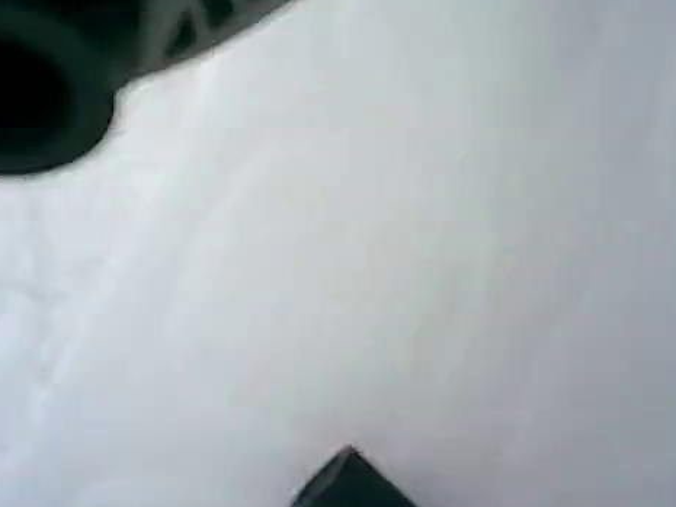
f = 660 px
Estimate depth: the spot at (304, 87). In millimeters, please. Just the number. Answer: 279
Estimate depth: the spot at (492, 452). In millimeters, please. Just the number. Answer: 292
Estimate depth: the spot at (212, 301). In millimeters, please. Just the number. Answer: 276
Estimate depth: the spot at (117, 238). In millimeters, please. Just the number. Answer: 271
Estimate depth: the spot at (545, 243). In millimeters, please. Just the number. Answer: 293
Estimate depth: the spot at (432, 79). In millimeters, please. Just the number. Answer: 285
